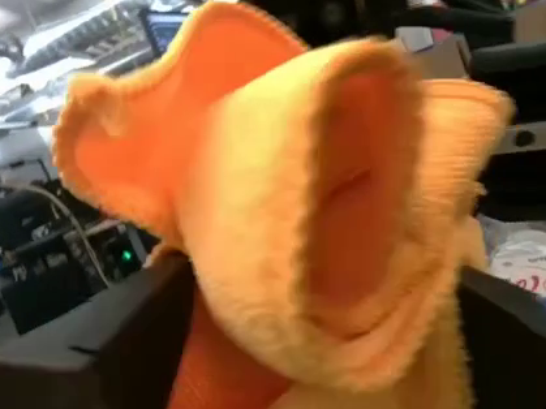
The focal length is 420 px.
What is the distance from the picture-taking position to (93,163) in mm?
93

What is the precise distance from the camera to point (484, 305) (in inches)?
3.10

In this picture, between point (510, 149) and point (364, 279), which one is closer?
point (364, 279)

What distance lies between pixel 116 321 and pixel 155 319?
0.47 inches

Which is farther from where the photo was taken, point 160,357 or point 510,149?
point 510,149

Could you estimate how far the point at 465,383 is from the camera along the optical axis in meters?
0.085

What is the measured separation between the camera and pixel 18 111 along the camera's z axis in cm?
487.7

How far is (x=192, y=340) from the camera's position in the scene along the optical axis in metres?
0.099

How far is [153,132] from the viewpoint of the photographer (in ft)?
0.312

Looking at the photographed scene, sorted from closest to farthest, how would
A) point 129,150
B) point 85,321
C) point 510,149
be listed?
point 85,321
point 129,150
point 510,149

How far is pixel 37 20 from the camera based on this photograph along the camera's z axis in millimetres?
4536

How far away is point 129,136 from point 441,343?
80 mm

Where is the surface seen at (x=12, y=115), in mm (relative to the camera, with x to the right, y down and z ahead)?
(-3052, -1045, 4856)

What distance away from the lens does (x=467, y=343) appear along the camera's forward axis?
0.085 metres

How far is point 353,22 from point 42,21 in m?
5.425

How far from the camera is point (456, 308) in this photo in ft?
0.286

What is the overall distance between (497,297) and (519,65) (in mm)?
89

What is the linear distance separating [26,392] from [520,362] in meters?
0.072

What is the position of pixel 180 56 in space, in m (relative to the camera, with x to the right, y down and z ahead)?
(-0.021, -0.034, 0.096)

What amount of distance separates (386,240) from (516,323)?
0.025m

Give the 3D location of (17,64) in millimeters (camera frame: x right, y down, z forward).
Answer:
(-2969, -1628, 4807)

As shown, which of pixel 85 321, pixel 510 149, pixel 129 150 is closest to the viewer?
pixel 85 321
